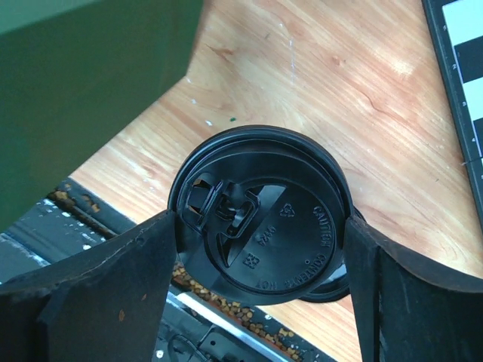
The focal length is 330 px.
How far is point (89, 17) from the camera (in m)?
0.170
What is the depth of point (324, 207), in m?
0.138
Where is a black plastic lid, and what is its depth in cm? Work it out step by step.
Pixel: (261, 201)
Endpoints: (242, 126), (281, 302)
Size in pixels = √((281 - 242)² + (302 - 126)²) = 180 px
True size ≈ 8.2 cm
Distance from the camera = focal length × true size / size in pixels = 330 × 8.2 / 180 = 15.0 cm
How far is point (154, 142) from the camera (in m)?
0.340
